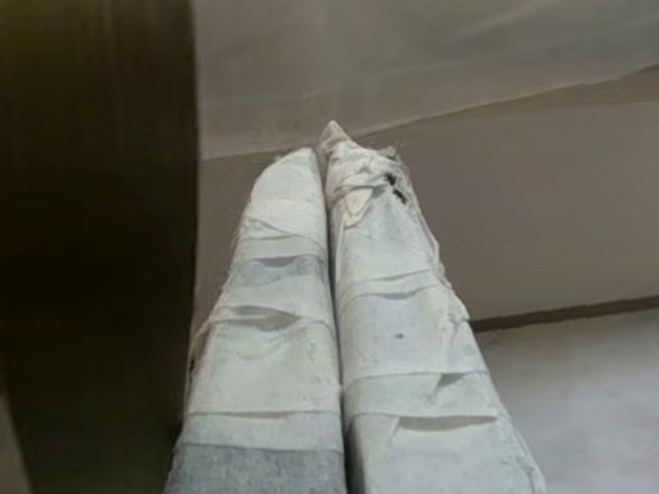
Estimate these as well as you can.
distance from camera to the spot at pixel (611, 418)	42.9 inches.
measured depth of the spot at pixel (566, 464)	41.0 inches.
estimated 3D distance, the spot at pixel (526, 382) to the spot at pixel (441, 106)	19.8 inches.
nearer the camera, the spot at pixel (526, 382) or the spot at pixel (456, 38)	The spot at pixel (456, 38).
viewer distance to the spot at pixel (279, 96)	27.2 inches.
